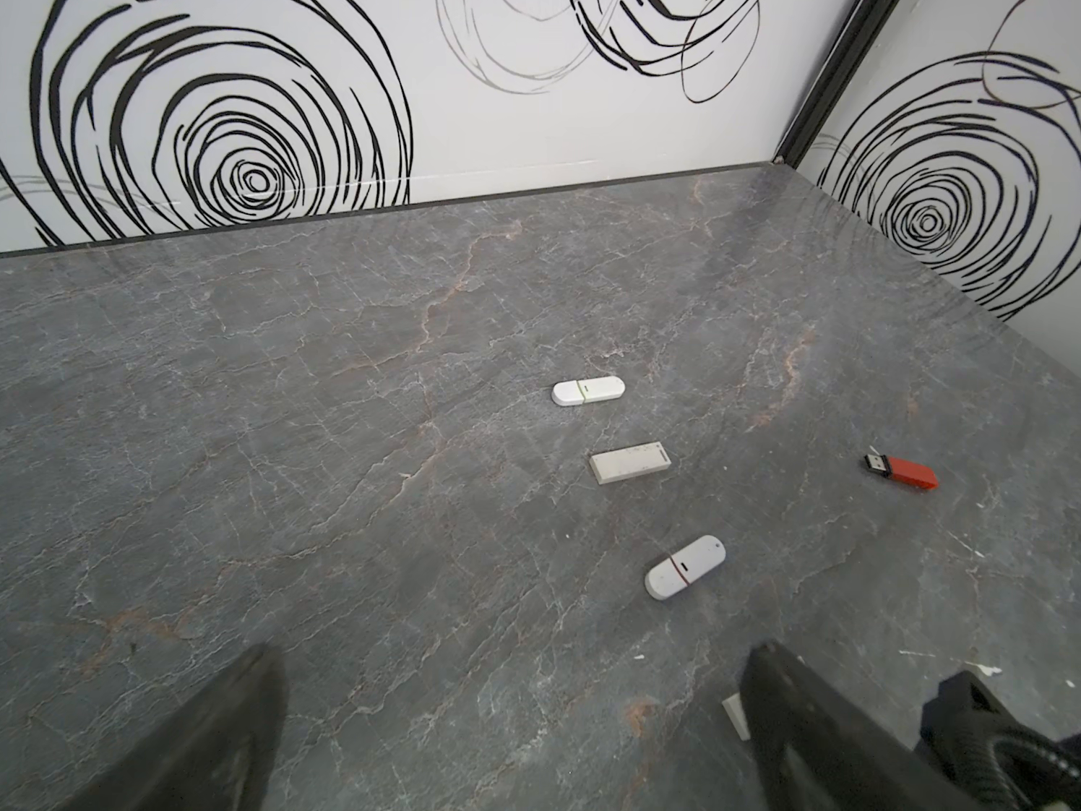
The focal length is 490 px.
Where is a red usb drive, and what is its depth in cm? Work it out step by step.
Pixel: (900, 469)
Opposite edges: (864, 459), (938, 481)
Size in pixels = √((938 − 864)² + (481 − 459)²) = 77 px
True size ≈ 5.9 cm
Distance from the camera = focal length × true size / size in pixels = 490 × 5.9 / 77 = 37.5 cm
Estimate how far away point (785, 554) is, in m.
0.321
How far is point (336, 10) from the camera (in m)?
0.391
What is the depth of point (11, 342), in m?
0.312
